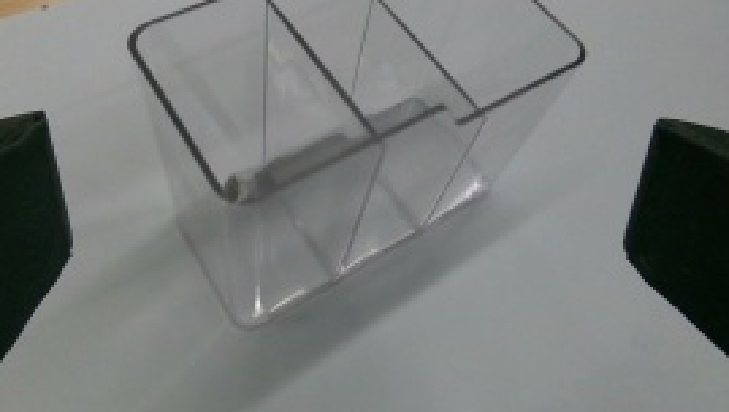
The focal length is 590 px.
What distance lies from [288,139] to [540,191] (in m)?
0.12

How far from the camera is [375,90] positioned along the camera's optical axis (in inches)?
9.09

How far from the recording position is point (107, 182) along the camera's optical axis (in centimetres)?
23.6

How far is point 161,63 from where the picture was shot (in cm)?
16.0

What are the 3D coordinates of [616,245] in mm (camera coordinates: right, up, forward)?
(107, -17, 261)

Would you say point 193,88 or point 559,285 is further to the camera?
point 559,285

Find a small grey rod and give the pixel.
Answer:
(323, 153)

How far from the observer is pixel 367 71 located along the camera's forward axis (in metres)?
0.23

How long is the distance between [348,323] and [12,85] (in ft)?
0.60

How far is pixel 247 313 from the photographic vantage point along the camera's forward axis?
21.6 cm

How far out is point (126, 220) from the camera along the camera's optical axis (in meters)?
0.23

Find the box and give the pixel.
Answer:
(350,96)

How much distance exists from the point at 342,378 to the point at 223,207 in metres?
0.11

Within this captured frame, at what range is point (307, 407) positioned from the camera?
208mm

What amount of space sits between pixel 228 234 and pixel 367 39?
0.10m

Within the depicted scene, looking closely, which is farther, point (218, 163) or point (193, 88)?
point (218, 163)

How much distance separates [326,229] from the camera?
17.4 cm

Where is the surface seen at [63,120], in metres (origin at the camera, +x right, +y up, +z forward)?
(-0.132, 0.038, 0.247)

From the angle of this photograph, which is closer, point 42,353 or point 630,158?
point 42,353
